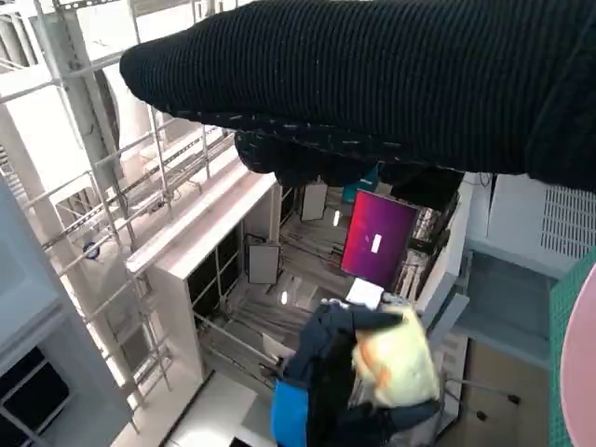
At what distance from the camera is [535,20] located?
0.063 m

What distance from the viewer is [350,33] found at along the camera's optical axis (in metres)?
0.076

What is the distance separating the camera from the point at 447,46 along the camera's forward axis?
2.72 inches

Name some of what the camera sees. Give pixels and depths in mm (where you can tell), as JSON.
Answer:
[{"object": "green mat", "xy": [570, 303]}, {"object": "pink bowl", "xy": [587, 372]}, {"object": "magenta screen", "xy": [376, 244]}, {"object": "pale bread roll", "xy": [396, 366], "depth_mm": 247}]

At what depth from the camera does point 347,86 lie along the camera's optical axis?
0.077 metres

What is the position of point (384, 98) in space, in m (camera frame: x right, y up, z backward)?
(0.018, 0.025, -0.076)

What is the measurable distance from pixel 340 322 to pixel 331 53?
0.225 meters

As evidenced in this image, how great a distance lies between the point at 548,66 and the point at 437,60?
1.8 cm

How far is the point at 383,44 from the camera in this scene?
0.242 ft

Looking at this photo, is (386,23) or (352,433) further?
(352,433)

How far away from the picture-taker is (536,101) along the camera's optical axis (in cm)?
6.5

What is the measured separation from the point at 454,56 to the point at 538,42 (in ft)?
0.043

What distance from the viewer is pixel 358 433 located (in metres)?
0.276

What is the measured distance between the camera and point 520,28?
64 millimetres

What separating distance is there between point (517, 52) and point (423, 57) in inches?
0.62

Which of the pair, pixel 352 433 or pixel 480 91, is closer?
pixel 480 91

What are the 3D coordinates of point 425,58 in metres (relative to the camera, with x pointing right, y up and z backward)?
(0.024, 0.031, -0.071)
